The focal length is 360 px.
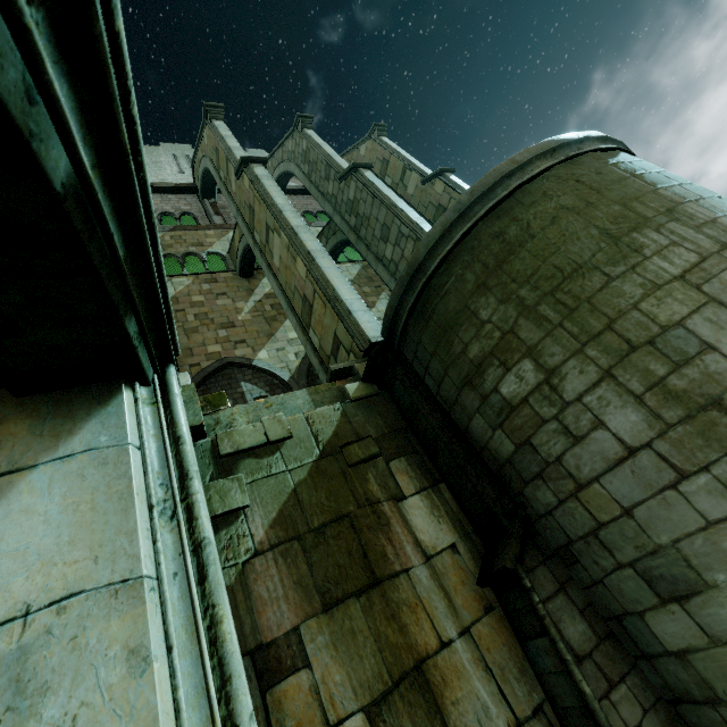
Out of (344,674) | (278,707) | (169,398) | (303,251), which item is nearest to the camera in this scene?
(169,398)

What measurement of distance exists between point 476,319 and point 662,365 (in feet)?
6.99

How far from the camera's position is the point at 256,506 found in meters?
4.92

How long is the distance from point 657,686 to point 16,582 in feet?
18.4

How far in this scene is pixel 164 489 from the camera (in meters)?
1.51

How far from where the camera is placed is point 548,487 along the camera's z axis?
4434mm

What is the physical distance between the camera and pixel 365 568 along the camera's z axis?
4672 millimetres

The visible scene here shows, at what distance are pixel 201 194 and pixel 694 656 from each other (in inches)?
1008

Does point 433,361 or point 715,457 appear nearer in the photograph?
point 715,457

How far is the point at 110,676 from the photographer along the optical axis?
3.34 ft

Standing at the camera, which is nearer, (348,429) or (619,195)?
(619,195)

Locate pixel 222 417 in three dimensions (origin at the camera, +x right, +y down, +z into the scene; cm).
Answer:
(-230, 88, 591)

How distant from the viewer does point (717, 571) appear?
126 inches

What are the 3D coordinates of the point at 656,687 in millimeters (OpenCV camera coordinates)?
(3062, 3394, 3805)

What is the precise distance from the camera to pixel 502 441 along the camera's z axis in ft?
16.1

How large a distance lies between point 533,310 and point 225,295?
14.1 m

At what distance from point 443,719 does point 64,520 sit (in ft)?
14.8

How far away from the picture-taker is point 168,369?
1952 millimetres

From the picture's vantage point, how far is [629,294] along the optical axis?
13.2 feet

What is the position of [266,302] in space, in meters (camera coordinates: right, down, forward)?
(-4.32, -2.70, 16.16)

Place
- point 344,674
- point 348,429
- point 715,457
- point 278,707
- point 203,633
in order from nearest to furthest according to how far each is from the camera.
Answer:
point 203,633, point 715,457, point 278,707, point 344,674, point 348,429

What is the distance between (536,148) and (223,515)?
6.73 m

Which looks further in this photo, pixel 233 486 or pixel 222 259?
pixel 222 259
